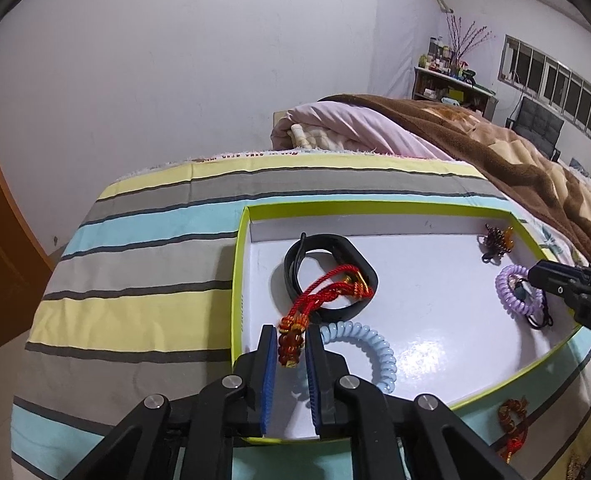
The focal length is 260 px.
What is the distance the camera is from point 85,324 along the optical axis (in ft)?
0.434

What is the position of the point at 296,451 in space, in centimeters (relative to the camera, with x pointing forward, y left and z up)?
(9.2, -0.1, -10.2)

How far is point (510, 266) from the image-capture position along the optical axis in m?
0.176

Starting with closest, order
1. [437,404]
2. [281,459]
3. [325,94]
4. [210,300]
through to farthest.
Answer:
[437,404] → [281,459] → [210,300] → [325,94]

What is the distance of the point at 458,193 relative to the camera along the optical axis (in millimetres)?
281

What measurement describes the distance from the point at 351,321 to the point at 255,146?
1.292 meters

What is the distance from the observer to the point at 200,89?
92.2cm

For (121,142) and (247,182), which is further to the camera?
(121,142)

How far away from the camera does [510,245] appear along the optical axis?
0.600 ft

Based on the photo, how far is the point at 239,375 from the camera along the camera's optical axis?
76 millimetres

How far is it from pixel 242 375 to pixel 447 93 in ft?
8.602

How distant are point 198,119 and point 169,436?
1.200 metres

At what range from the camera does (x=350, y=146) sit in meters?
0.534

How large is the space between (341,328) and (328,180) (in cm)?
18.0

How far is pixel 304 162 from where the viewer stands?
11.95 inches

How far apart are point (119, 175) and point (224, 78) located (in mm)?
625

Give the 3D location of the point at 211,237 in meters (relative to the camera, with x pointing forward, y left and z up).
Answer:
(0.204, 0.070, 0.003)

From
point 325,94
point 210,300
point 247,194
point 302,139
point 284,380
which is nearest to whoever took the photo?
point 284,380

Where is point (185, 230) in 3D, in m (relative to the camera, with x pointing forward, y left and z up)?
(0.210, 0.096, 0.010)

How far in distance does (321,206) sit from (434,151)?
0.412 meters

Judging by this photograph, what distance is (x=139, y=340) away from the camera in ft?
0.432

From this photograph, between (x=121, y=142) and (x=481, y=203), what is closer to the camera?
(x=481, y=203)

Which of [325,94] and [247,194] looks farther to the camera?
[325,94]
